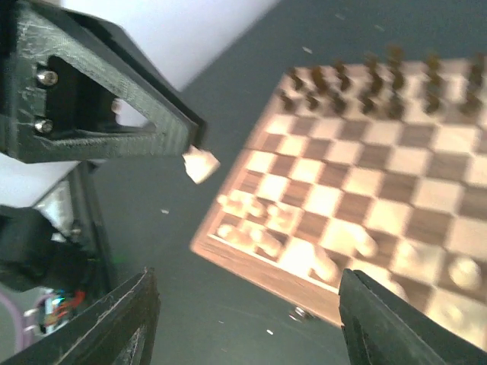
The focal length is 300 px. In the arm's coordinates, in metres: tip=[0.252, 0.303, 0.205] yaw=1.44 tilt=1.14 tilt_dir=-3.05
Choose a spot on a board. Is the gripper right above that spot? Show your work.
Board: pixel (352, 175)
Spot straight below the gripper: (352, 351)
Offset right in the picture: about 0.033 m
Offset up in the picture: about 0.150 m
Picture right, in the arm's axes = (cos(yaw), sin(yaw)) = (cos(1.44), sin(1.44)) = (0.130, 0.991)
Picture up, in the arm's axes = (-sin(yaw), cos(yaw)) = (-0.991, 0.130)
Move = offset right * picture right + offset up * picture up = 0.033 * (0.130, 0.991) + 0.150 * (-0.991, 0.130) = (-0.144, 0.052) m
Goal = tip + move = (0.252, 0.303) + (-0.144, 0.052) = (0.108, 0.355) m
Distance to move = sqrt((-0.144)^2 + 0.052^2) = 0.153 m
Lined up (within 0.02 m)? 0.153 >= 0.02, so no
